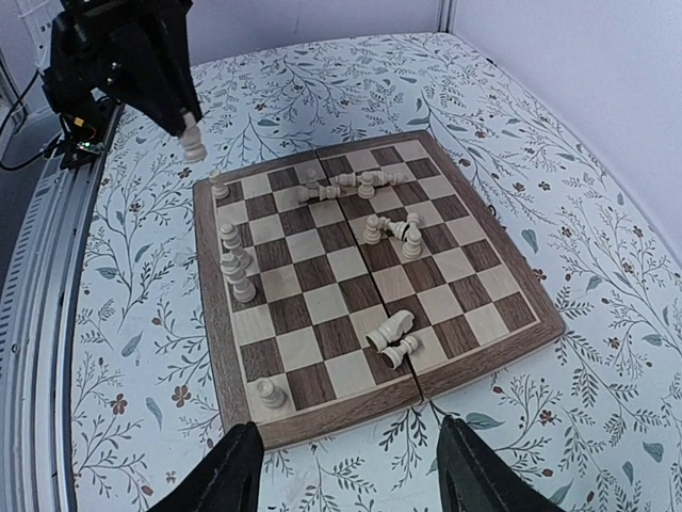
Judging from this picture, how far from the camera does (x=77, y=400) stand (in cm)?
25.5

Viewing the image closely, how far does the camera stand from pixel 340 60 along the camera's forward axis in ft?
1.964

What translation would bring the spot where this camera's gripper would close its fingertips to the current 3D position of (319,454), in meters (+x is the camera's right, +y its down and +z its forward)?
(-0.018, 0.097, 0.148)

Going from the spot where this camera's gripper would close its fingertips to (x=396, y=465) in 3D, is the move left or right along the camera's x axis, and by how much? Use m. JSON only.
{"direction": "right", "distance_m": 0.039}

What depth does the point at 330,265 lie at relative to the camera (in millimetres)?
309

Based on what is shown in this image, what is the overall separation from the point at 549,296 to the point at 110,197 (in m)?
0.526

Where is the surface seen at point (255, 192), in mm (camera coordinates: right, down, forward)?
(-89, -63, 363)

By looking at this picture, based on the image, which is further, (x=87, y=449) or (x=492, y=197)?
(x=492, y=197)

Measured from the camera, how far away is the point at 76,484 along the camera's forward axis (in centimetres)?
21.0

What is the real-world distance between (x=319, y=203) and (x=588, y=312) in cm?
29.2

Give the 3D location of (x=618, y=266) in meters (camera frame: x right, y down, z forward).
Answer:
(0.315, 0.014, 0.331)

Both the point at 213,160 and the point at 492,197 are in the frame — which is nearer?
the point at 492,197

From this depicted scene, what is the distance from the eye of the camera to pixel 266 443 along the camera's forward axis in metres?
0.225

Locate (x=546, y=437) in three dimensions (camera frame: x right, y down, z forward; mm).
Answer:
(166, 150, 238)

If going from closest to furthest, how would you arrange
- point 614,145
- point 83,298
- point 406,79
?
point 83,298 → point 614,145 → point 406,79

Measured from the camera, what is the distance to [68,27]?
5.27 inches

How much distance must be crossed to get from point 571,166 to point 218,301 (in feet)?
1.553

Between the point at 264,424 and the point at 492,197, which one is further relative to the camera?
the point at 492,197

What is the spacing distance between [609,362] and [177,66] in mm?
424

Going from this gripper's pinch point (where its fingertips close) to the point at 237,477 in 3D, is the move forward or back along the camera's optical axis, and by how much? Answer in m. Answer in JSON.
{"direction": "back", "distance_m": 0.019}

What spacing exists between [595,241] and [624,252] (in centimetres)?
4.6

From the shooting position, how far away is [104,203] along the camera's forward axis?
400 millimetres

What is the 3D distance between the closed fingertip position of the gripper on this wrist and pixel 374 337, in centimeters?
16.3

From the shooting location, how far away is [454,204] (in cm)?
35.1

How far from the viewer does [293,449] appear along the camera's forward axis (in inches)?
9.58

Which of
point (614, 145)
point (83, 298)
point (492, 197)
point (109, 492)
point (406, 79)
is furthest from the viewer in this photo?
point (406, 79)

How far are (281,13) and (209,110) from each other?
323 mm
